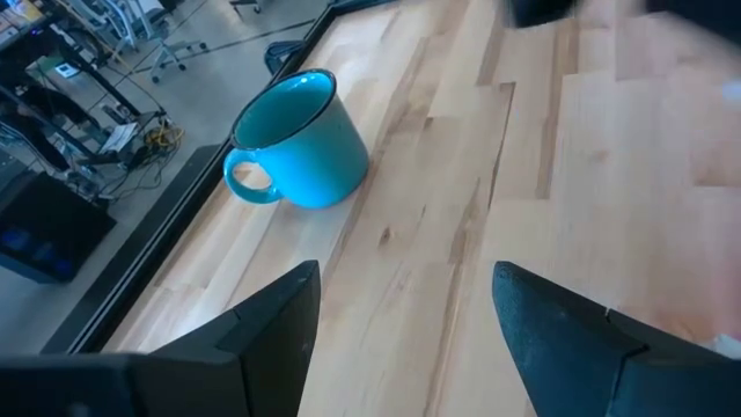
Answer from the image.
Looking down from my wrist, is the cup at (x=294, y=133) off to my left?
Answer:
Yes
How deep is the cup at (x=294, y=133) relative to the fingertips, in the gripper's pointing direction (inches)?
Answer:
8.4
